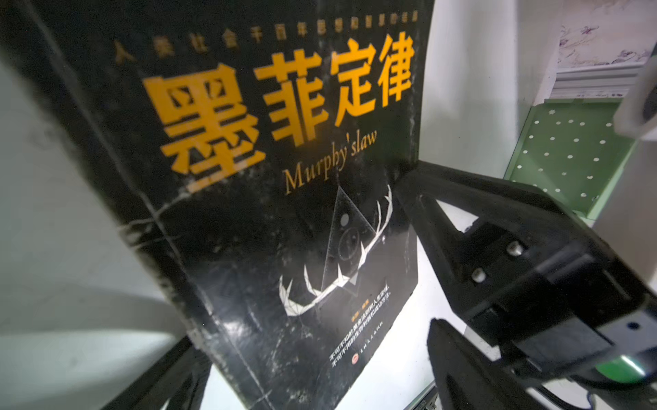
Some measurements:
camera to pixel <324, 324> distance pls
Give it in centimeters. 12.5 cm.
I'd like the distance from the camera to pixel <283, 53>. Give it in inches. 2.8 in.
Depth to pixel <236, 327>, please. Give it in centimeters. 8.5 cm.
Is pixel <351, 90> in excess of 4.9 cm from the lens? Yes.
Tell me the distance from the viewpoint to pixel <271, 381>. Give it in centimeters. 10.6 cm.
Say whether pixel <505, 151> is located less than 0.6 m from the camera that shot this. Yes.
